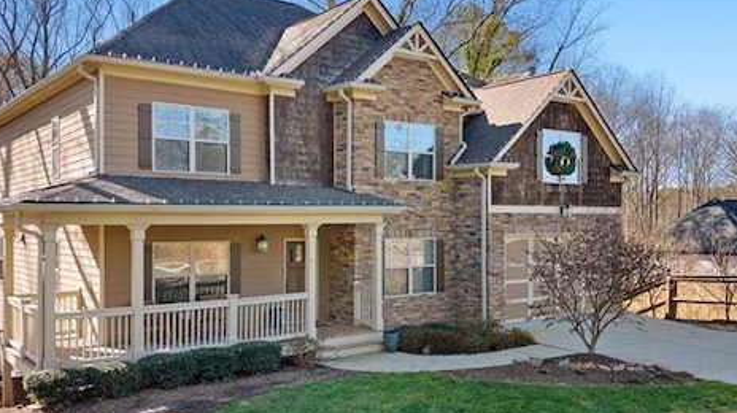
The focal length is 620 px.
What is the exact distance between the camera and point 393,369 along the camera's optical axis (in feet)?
37.8

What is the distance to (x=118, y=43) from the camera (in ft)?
41.5

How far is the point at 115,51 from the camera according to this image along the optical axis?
12368mm

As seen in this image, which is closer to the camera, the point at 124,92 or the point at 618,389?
the point at 618,389

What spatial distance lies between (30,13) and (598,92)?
99.9ft

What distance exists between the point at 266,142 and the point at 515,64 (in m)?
20.1

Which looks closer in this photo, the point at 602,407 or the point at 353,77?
the point at 602,407

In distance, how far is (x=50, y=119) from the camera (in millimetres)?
14422

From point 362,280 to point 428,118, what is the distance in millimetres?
4488

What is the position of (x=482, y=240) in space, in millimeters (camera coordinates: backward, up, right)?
(-15639, -866, 2861)

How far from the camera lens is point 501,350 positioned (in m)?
13.2

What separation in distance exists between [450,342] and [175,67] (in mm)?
8005

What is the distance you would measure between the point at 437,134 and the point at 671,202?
2695cm

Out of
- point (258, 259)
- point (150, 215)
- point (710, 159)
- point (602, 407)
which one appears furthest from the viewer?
point (710, 159)

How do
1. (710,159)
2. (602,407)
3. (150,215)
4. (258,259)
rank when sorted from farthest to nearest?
(710,159) > (258,259) > (150,215) > (602,407)

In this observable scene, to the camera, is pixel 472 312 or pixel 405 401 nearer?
pixel 405 401

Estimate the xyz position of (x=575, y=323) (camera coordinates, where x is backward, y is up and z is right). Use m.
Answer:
(-11.79, -2.23, 3.94)

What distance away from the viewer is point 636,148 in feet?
123

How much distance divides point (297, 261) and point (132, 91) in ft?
17.3

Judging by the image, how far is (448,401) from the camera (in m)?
8.82

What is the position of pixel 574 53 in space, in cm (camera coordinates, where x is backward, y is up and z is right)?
(-3328, 813, 1091)

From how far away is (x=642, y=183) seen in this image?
1456 inches

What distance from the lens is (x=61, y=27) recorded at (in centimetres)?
2941
